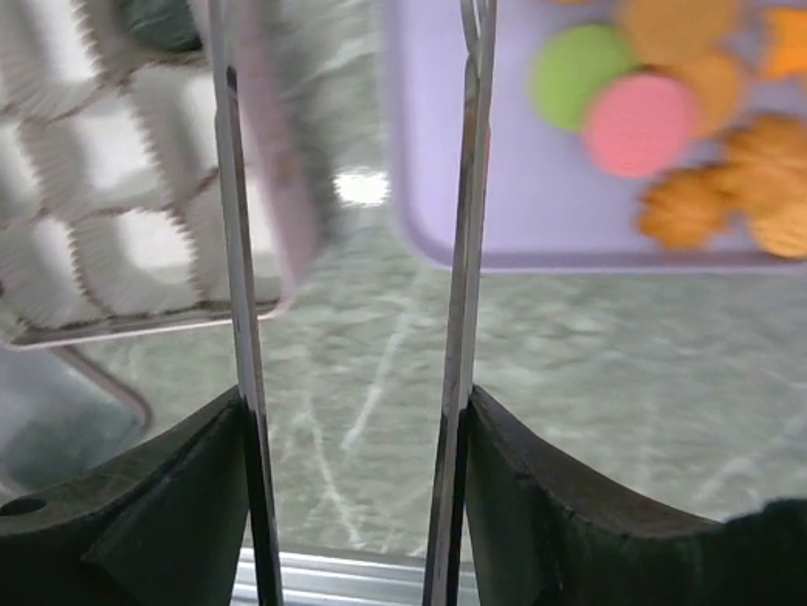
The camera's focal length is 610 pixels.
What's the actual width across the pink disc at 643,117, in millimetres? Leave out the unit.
43

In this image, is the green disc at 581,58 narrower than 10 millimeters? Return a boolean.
False

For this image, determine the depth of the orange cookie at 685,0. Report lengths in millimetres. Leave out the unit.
226

